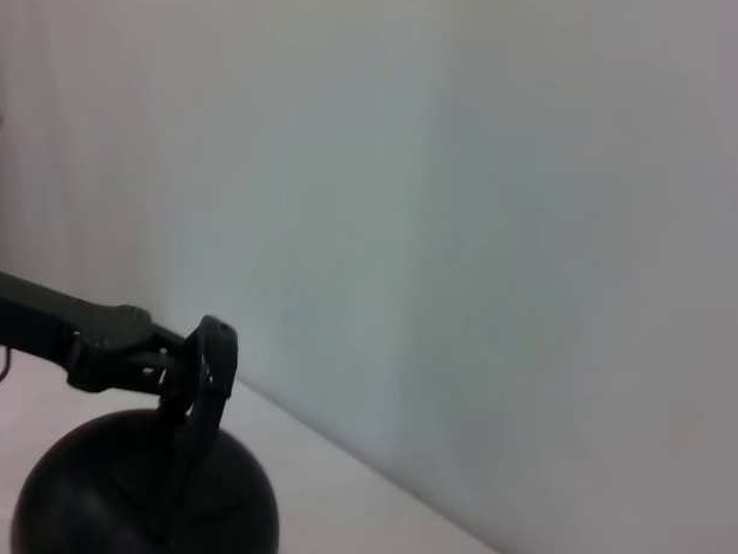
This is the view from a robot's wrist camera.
From the teapot at pixel 140,493 to the pale wall at pixel 484,231 it is 25 cm.
In this image, the depth of the teapot at pixel 140,493 is roughly 35 cm.
In this image, the depth of the pale wall at pixel 484,231 is roughly 46 cm.
